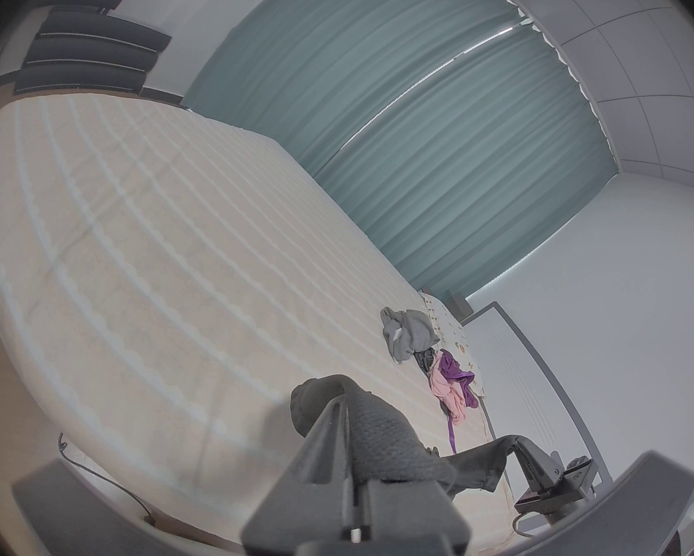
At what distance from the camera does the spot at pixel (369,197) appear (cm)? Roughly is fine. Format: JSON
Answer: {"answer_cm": 161}
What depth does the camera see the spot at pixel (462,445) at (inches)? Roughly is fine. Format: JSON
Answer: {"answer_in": 22}
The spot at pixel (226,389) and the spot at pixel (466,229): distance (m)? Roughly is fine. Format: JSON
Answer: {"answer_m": 1.86}
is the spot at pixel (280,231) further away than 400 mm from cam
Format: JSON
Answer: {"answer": true}
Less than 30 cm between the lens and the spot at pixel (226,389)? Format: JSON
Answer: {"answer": true}
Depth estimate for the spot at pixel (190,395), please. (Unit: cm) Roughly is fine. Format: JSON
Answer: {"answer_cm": 18}
